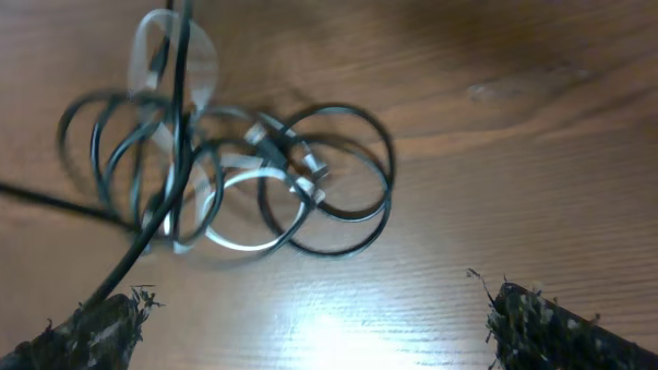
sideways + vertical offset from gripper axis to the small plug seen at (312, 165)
0.5 cm right, 3.3 cm down.
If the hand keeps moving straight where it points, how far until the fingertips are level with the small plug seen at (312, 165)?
About 21.7 cm.
